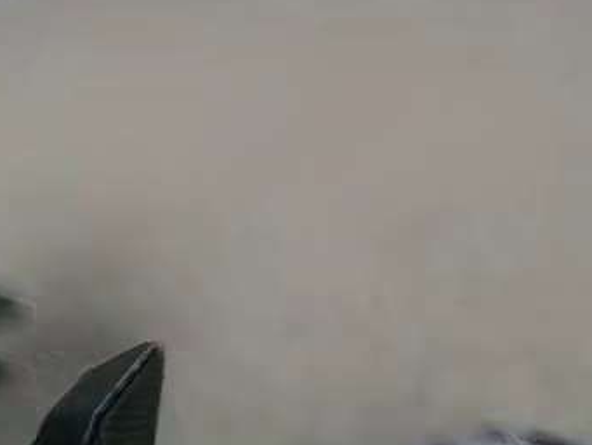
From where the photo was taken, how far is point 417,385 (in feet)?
0.713

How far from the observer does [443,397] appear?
0.209 metres

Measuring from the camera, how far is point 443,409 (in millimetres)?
205

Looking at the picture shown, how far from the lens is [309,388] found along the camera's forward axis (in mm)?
231

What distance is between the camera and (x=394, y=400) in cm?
21.5

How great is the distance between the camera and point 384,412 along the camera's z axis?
212mm
